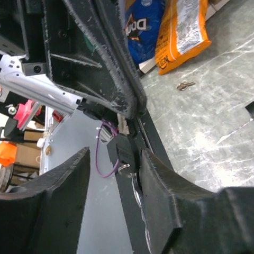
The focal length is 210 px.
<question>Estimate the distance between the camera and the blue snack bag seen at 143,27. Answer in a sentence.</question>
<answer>The blue snack bag seen at 143,27 sits about 583 millimetres away.</answer>
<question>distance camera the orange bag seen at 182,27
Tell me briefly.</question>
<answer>Approximately 473 millimetres.</answer>
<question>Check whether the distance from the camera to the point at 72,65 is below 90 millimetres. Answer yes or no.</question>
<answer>no</answer>
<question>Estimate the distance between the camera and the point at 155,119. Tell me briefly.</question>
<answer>Looks like 522 millimetres.</answer>
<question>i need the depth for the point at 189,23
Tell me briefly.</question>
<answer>Somewhere near 451 millimetres.</answer>
